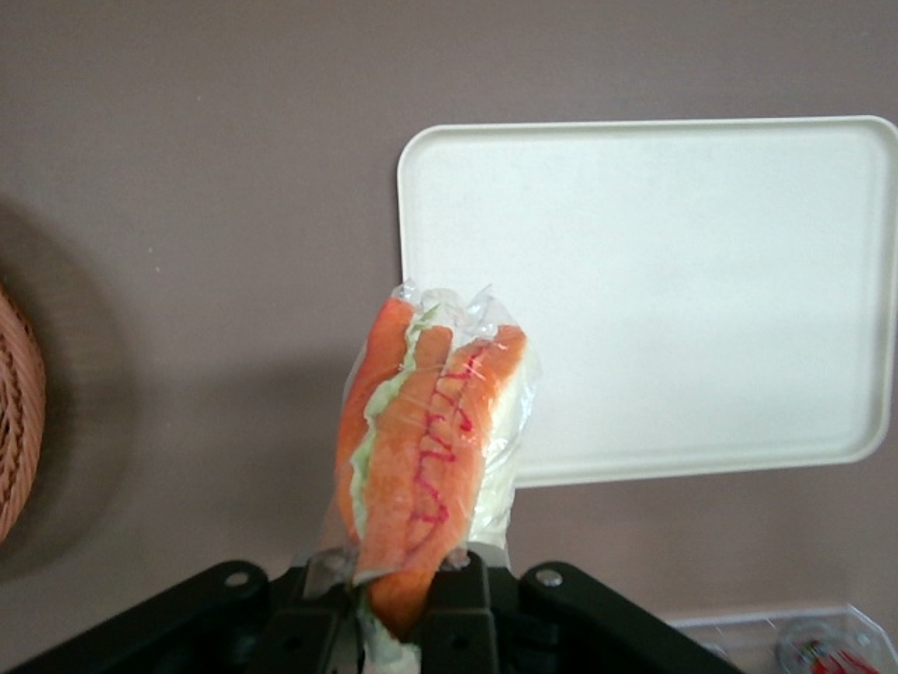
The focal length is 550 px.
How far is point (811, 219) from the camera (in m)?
0.413
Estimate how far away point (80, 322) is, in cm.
38.4
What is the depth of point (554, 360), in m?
0.413
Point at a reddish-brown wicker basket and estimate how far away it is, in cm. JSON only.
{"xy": [14, 421], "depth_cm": 33.3}
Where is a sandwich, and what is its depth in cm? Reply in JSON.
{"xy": [428, 443], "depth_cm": 13.0}
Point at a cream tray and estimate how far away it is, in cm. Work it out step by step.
Position in the image: (702, 253)
Edges: (646, 122), (654, 477)
Apparent size = √((654 − 646)² + (477 − 122)²) = 355 px
Actual size ≈ 27.1 cm
Depth = focal length × actual size ÷ apparent size = 550 × 27.1 ÷ 355 = 42.0 cm
